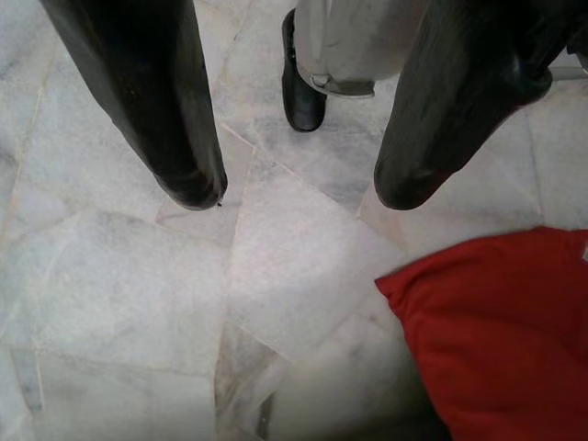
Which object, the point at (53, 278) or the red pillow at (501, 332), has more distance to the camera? the point at (53, 278)
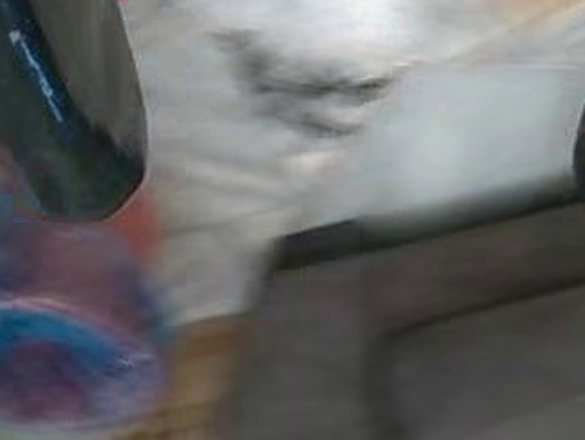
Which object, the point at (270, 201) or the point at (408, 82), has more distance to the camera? the point at (270, 201)
